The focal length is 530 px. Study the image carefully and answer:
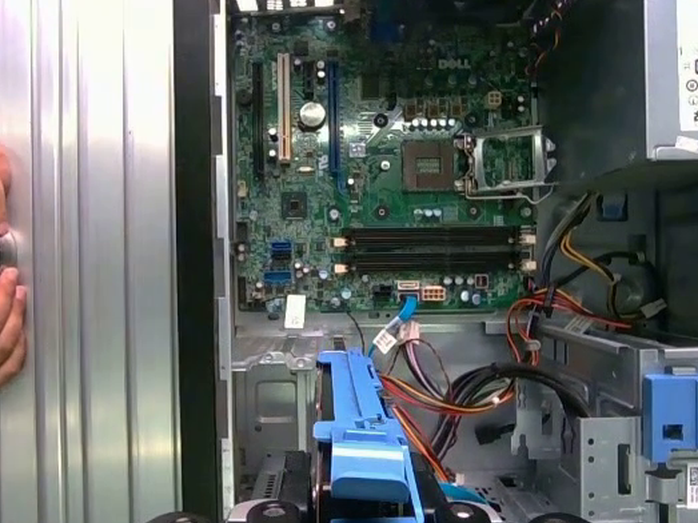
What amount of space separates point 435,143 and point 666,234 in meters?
0.202

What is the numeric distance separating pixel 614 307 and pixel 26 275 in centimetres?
48.8

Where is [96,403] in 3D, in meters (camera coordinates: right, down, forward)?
(-0.218, 0.123, 0.443)

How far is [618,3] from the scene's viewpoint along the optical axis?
1.072ft

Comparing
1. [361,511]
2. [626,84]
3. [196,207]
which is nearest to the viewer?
[361,511]

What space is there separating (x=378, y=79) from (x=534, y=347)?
0.246 m

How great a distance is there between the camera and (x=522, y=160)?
439mm

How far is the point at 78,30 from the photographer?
44.4cm

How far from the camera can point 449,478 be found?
0.444 m

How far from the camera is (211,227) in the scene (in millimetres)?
274

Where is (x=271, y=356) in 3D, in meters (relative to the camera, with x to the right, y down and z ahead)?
(-0.043, 0.053, 0.292)

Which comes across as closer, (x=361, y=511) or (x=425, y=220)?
(x=361, y=511)

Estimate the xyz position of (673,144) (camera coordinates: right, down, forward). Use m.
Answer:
(0.180, -0.065, 0.300)

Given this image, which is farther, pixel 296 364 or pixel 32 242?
pixel 32 242

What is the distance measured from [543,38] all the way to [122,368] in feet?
1.465

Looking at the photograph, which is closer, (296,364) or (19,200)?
(296,364)

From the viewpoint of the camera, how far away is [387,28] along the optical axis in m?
0.431

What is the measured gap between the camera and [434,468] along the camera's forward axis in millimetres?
375

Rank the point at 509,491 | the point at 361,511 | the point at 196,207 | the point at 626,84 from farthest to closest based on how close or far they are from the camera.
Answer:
the point at 509,491 → the point at 626,84 → the point at 196,207 → the point at 361,511

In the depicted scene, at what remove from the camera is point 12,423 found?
1.437 feet

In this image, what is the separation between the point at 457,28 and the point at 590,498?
0.357m

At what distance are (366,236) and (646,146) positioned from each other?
0.667 feet

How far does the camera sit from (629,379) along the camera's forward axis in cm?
30.5
